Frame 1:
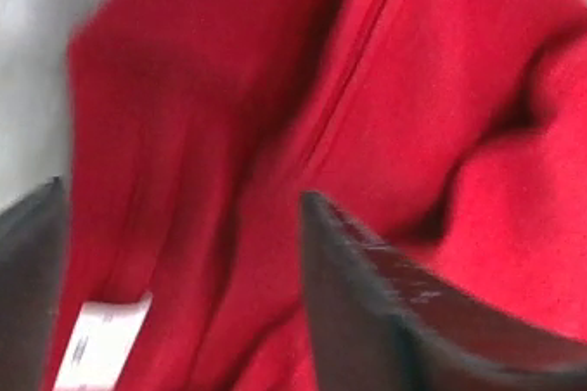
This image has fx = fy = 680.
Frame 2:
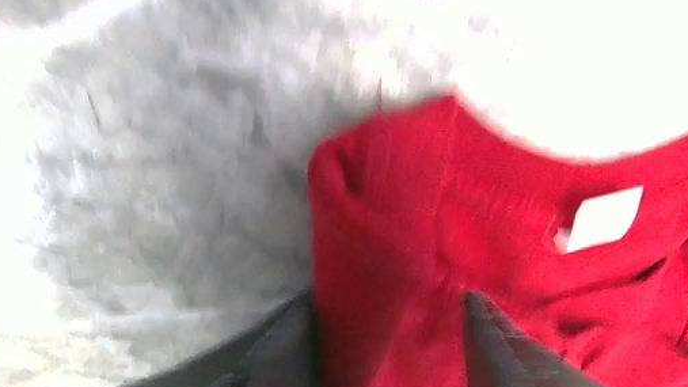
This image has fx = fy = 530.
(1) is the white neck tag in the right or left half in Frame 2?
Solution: right
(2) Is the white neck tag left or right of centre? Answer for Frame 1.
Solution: left
